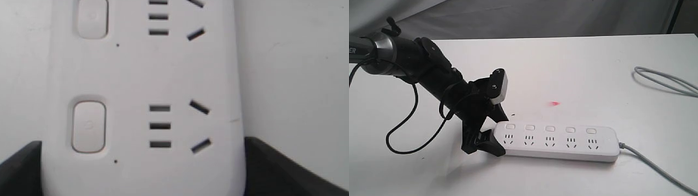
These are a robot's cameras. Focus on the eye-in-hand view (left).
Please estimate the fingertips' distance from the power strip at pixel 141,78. I'd put it at 3.7 centimeters.
